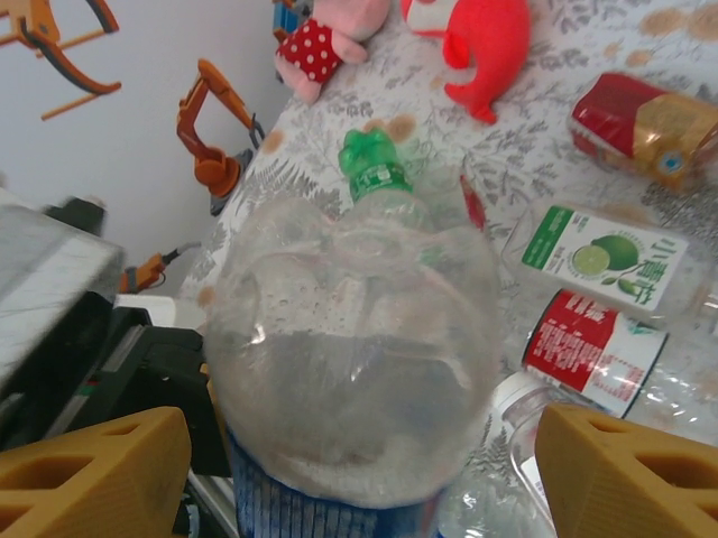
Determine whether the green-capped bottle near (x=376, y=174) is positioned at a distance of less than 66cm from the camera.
Yep
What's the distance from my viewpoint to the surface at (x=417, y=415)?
9.1cm
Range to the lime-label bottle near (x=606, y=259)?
30.2cm
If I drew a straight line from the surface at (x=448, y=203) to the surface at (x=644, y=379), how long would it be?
24.1cm
